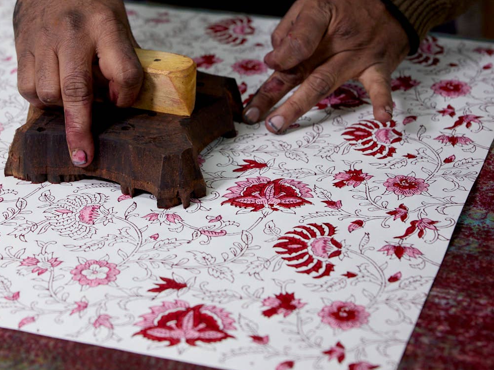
* **depth reading for the wooden printing block near 134,144:** 819 millimetres
* **depth gap point 265,96 vs point 450,282:** 187 millimetres
* **lens-to-point 40,122 distance:** 854 millimetres
* **point 264,275 depth estimate:** 756 millimetres
